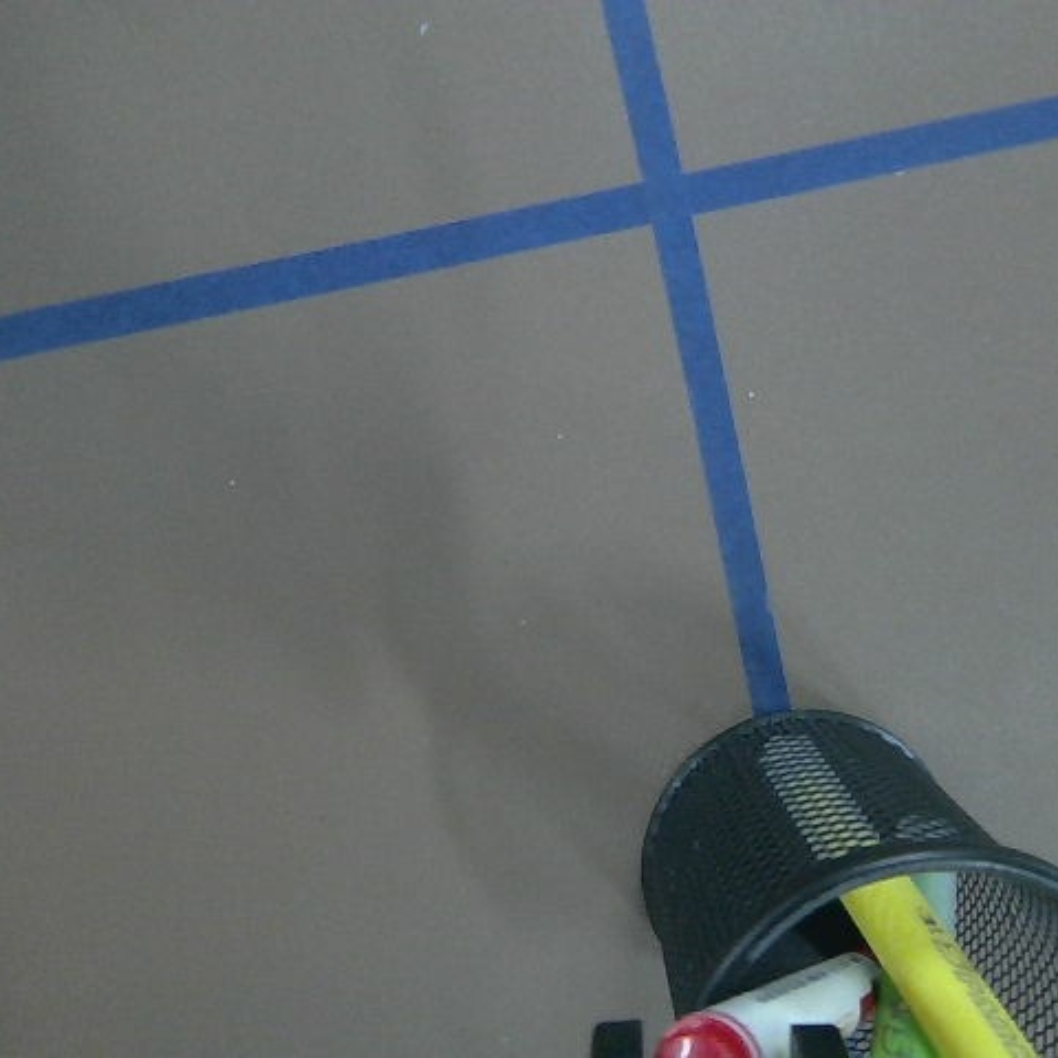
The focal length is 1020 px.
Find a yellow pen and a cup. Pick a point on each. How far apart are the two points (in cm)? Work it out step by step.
Yellow pen: pixel (933, 962), depth ≈ 19.8 cm
Cup: pixel (823, 836), depth ≈ 20.0 cm
Offset in the image plane ≈ 3.2 cm
Depth offset = 20.0 − 19.8 = 0.2 cm
Straight-line distance = √(offset in the image plane² + depth offset²) = √(3.2² + 0.2²) = 3.2 cm
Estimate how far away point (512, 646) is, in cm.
25.7
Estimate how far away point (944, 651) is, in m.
0.267
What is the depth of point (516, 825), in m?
0.262
